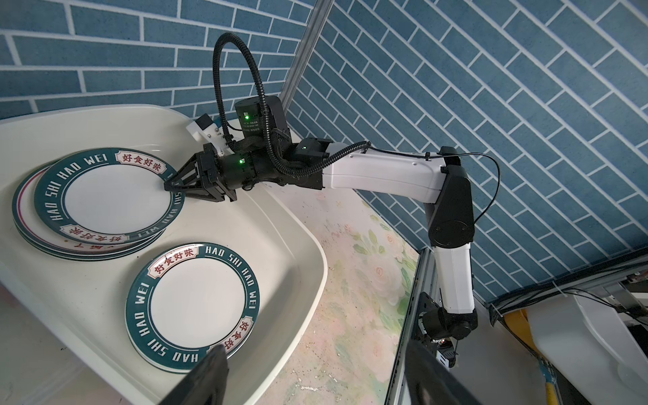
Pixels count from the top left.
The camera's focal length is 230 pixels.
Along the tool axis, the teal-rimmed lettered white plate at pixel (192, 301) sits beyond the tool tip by 0.205 metres.
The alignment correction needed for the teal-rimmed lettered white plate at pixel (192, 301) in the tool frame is 0.187 metres left and 0.174 metres down.
